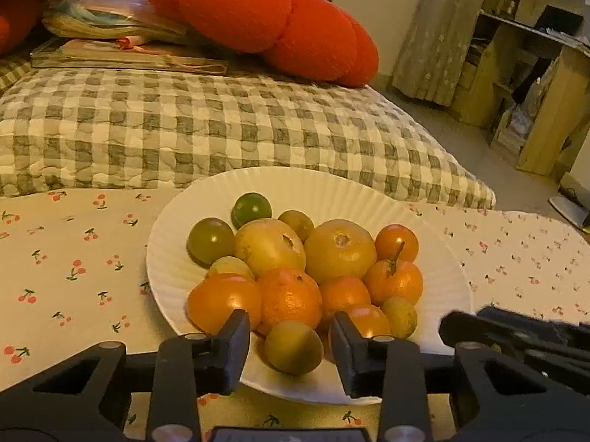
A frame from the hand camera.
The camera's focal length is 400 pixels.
If the frame stays fixed, which way must the picture move to put the cherry-print cloth located at 9,281 in the centre, left or right?
A) right
B) left
A
Which side should I shove the white plate located at 444,291 from, left or right, so it slides out of the frame across the closer side edge?
A) right
B) left
B
